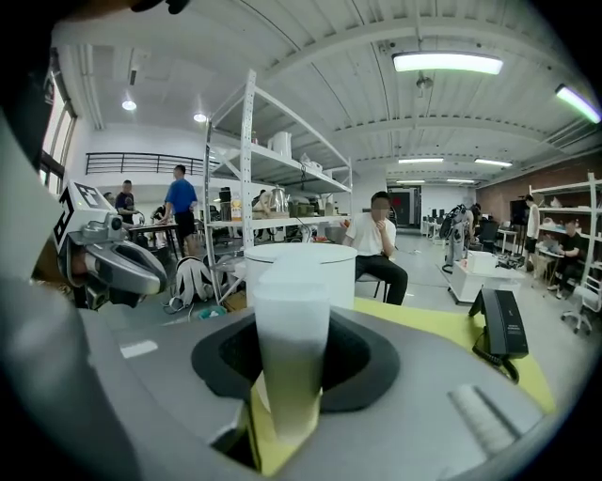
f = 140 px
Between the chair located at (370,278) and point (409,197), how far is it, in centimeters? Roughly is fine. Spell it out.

five hundred seventeen centimetres

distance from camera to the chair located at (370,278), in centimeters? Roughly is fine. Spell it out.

one hundred twenty-eight centimetres

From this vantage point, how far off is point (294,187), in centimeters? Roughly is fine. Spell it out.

one hundred eighty-seven centimetres

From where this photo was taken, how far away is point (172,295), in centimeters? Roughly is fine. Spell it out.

ninety-five centimetres

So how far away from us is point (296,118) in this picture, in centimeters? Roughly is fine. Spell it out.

ninety-seven centimetres

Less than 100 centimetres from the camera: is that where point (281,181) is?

no

